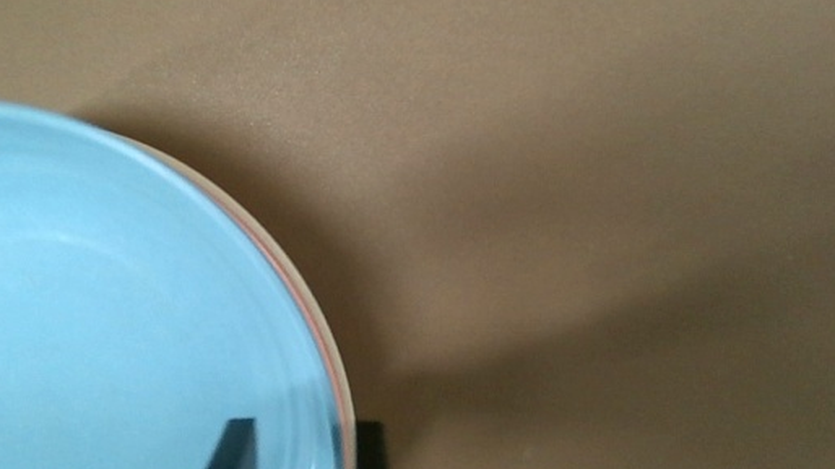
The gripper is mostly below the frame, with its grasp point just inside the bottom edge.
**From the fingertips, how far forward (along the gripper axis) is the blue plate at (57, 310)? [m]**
0.044 m

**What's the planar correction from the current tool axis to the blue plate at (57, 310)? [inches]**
left 3.3 in, up 1.1 in

